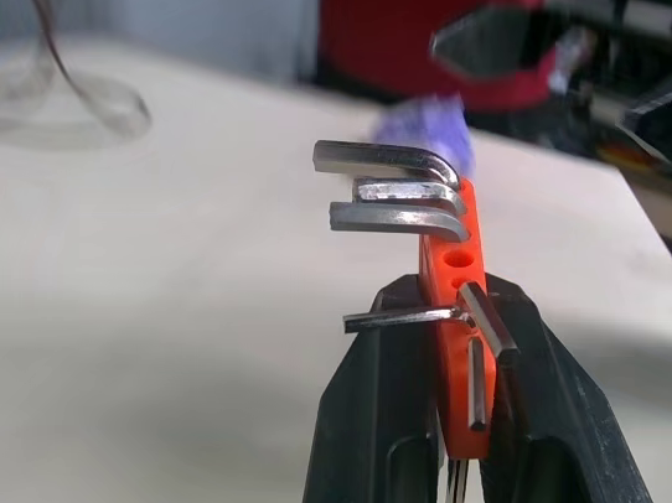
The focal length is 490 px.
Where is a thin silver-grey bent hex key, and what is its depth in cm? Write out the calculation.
Position in the image: (367, 160)
Opposite edges: (313, 152), (455, 171)
Span in pixels = sqrt((455 - 313)**2 + (171 - 152)**2) = 143 px
Physical span ~ 2.6 cm
Depth = focal length * physical span / span in pixels = 490 * 2.6 / 143 = 8.9 cm
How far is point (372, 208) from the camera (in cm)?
7.5
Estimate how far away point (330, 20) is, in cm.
76.7
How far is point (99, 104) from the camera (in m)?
0.480
